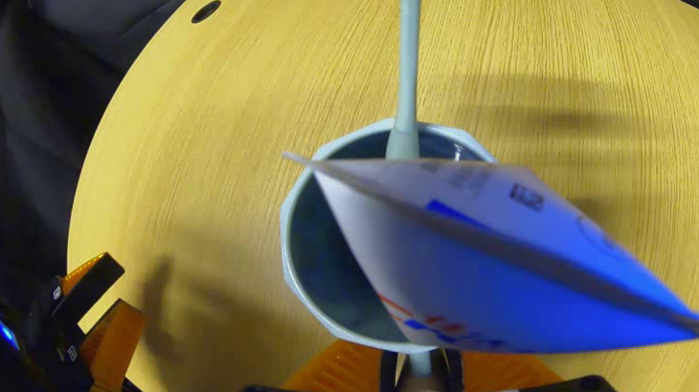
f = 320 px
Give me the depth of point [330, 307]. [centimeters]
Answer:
9 cm
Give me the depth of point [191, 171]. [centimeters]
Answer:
24 cm
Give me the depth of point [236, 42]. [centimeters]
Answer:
27 cm
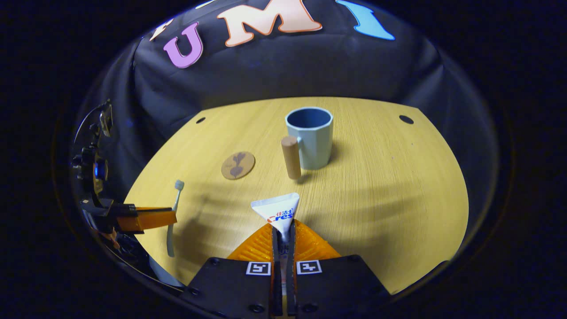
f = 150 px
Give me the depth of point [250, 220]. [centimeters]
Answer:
21 cm
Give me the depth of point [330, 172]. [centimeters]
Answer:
25 cm
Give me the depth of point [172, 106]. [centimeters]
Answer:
52 cm
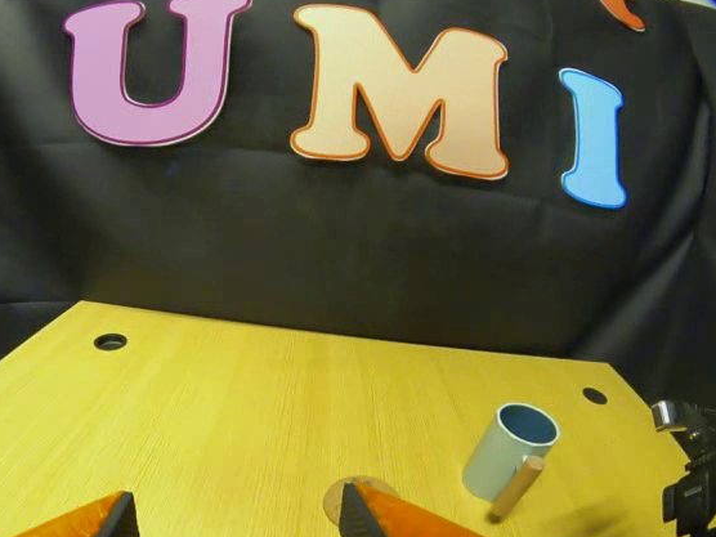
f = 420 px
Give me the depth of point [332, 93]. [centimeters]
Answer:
56 cm
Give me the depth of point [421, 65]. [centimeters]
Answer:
58 cm
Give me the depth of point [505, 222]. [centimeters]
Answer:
66 cm
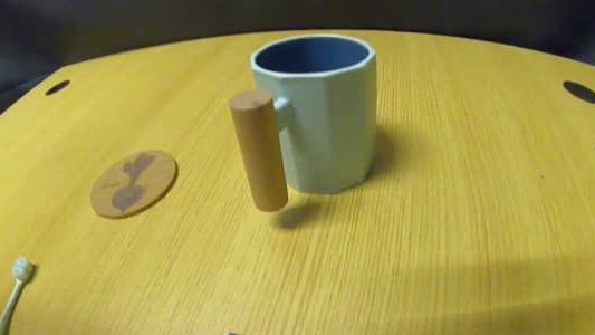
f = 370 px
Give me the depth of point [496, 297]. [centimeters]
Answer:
17 cm
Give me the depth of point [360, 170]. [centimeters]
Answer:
25 cm
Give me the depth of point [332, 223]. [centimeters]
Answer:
23 cm
